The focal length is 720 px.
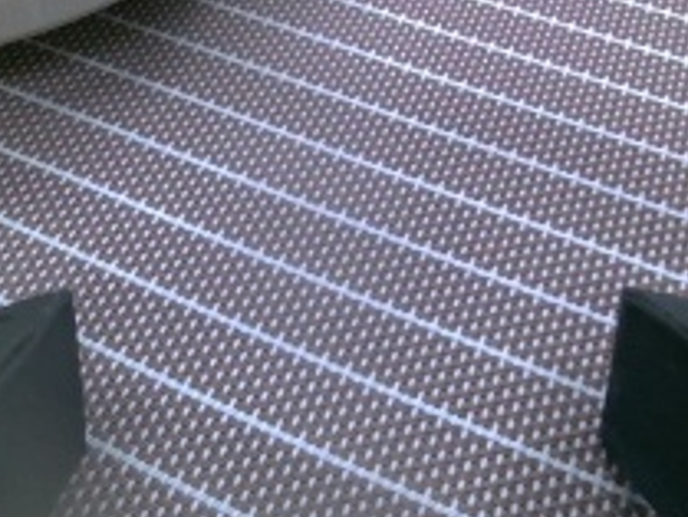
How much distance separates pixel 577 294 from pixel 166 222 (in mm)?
69

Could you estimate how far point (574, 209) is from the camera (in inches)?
5.01

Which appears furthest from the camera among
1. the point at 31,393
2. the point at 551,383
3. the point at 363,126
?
the point at 363,126

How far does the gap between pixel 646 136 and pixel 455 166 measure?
0.037 metres

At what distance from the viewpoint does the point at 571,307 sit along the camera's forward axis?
11.7cm

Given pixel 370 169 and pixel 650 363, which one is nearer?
pixel 650 363

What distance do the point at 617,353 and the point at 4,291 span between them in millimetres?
91

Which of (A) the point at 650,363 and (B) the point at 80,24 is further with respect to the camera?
(B) the point at 80,24

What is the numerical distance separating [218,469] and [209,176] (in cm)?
5.2

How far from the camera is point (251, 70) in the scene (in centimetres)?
14.0

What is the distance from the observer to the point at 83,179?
0.124 meters

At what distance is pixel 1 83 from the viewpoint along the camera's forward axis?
0.442ft

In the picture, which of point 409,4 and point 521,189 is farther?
point 409,4

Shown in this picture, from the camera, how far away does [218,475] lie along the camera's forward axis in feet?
0.323

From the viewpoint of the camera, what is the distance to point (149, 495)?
0.096 metres

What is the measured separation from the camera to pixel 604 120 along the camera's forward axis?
0.139m

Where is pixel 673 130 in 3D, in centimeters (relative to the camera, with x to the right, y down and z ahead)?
(6.0, -2.4, 13.8)

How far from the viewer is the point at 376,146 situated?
0.132m

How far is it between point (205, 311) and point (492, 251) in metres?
0.048

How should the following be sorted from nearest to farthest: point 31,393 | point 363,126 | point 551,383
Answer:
1. point 31,393
2. point 551,383
3. point 363,126

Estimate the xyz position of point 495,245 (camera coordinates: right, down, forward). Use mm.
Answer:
(25, -2, 122)

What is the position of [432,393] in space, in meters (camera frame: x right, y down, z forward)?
(0.013, 0.020, 0.108)
